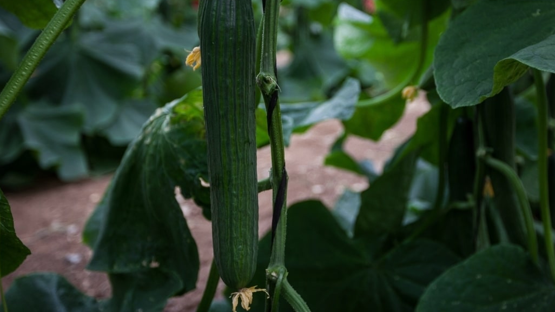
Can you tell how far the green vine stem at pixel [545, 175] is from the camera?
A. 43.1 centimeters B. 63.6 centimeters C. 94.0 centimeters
C
